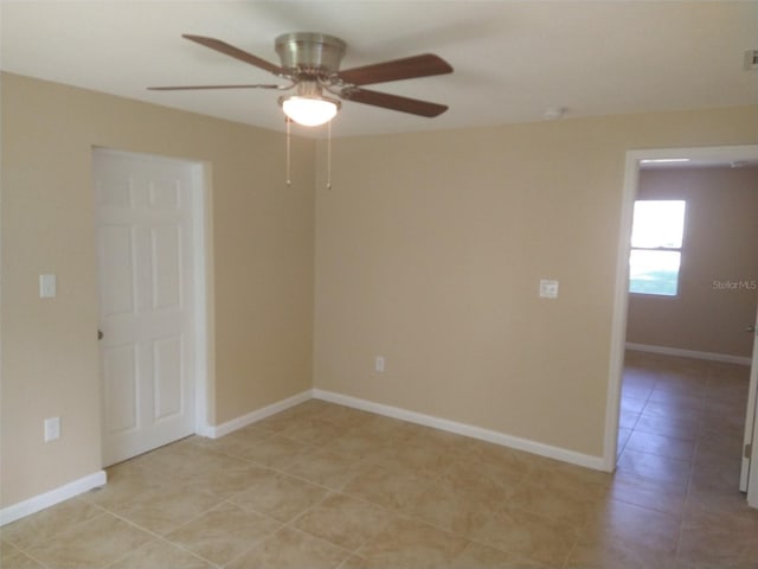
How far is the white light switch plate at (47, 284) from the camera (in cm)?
281.6
